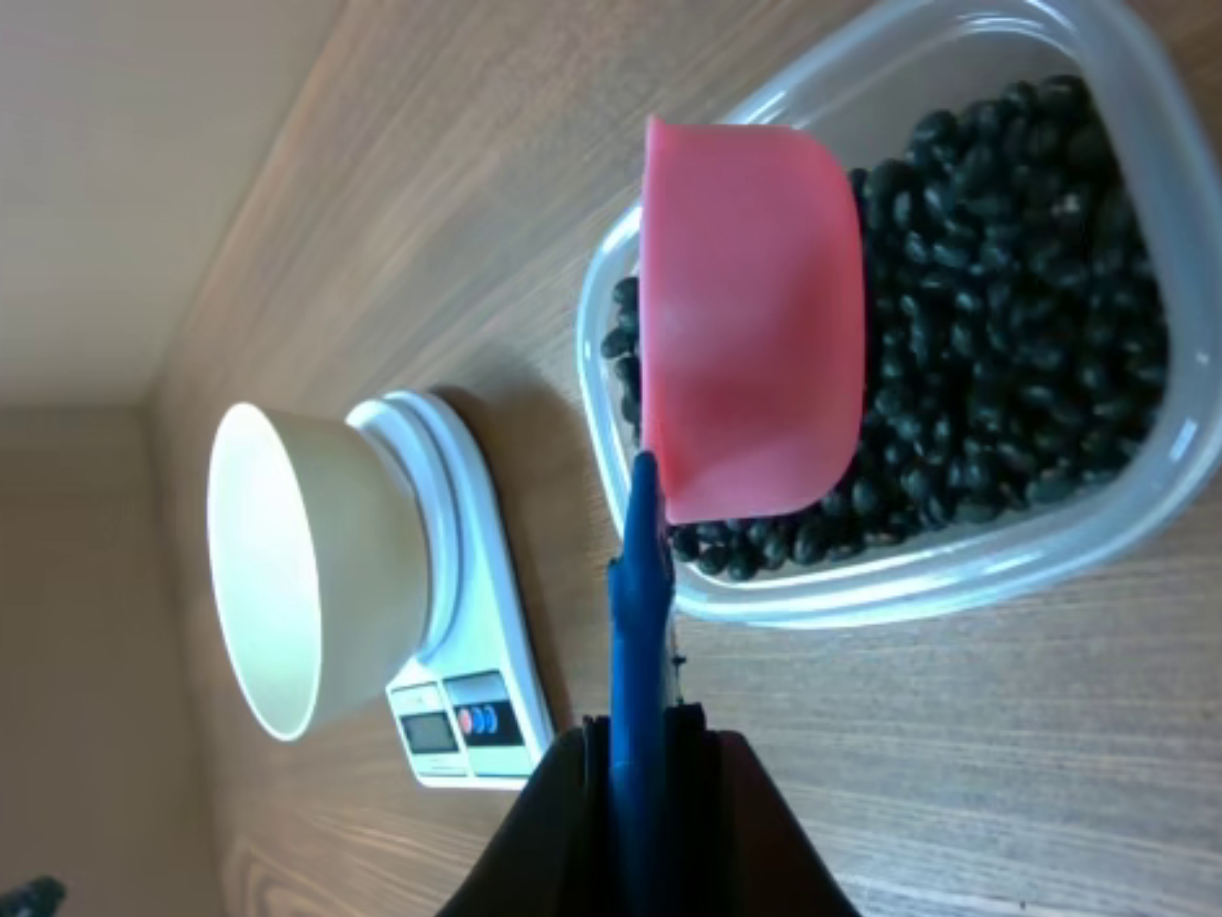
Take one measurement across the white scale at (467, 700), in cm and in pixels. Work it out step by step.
Actual size ≈ 21.2 cm
Edges: (391, 393), (488, 786)
Size in pixels = √((488 − 391)² + (786 − 393)²) = 405 px
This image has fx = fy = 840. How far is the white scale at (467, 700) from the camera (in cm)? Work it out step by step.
Depth = focal length × actual size ÷ size in pixels = 840 × 21.2 ÷ 405 = 44.0 cm
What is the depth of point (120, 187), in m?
0.644
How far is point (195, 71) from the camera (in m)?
0.544
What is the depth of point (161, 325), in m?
0.897
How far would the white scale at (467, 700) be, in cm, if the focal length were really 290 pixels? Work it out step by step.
Depth = focal length × actual size ÷ size in pixels = 290 × 21.2 ÷ 405 = 15.2 cm
